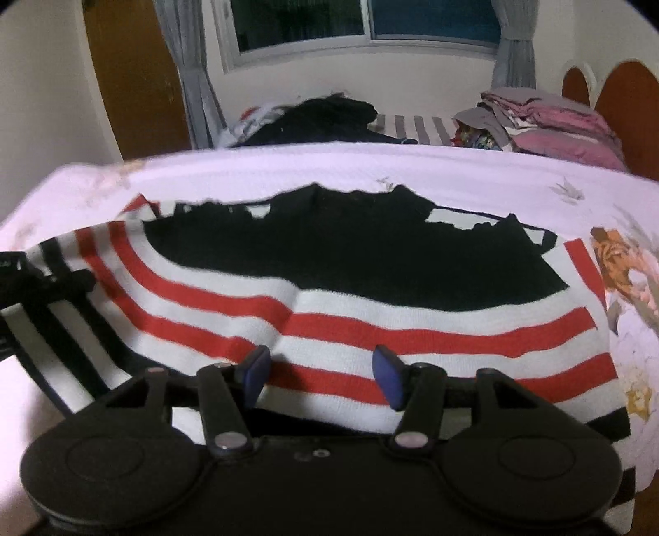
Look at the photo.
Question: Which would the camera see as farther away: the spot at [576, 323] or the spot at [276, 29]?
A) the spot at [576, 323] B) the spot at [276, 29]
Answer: B)

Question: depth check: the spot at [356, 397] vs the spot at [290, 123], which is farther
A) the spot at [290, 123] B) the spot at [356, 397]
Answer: A)

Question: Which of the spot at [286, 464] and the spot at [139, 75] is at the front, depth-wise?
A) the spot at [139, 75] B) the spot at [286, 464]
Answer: B)

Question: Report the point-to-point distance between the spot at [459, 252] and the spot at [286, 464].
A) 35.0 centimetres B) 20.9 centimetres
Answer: B)

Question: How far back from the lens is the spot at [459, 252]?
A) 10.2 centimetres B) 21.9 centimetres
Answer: B)

